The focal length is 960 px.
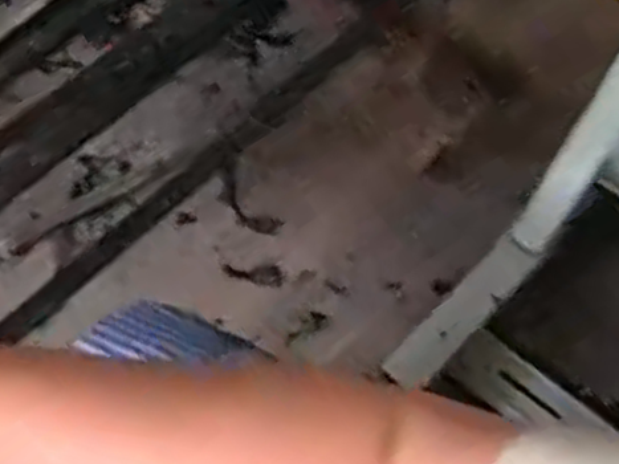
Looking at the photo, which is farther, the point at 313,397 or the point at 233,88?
the point at 233,88

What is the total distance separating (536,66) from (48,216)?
2.122 ft

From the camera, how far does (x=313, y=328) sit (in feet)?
4.190

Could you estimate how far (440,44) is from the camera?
121.1cm

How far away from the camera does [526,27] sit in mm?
1136

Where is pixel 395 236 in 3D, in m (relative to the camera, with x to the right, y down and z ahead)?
(0.114, 0.005, 1.293)

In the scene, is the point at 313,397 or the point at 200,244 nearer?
the point at 313,397

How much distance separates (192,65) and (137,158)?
0.153 metres

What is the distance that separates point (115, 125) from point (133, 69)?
0.271 ft

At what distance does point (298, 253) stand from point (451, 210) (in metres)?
0.210

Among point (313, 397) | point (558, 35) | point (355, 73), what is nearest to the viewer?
point (313, 397)

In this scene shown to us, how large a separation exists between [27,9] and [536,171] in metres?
0.742

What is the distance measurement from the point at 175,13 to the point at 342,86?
0.877 feet

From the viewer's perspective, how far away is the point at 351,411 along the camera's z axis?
1.331 ft

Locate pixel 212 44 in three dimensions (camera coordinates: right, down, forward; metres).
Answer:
(-0.137, -0.265, 1.327)

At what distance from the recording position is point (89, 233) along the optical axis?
1.238 meters

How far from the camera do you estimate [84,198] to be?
4.130ft

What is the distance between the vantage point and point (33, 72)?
53.22 inches

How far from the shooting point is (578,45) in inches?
43.72

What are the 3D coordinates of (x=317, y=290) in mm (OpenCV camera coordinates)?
(9, 78, 1292)

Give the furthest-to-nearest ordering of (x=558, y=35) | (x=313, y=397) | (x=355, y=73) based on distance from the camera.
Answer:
(x=355, y=73), (x=558, y=35), (x=313, y=397)

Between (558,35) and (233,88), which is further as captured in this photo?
(233,88)

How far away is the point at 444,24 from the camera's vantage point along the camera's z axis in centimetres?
119.6
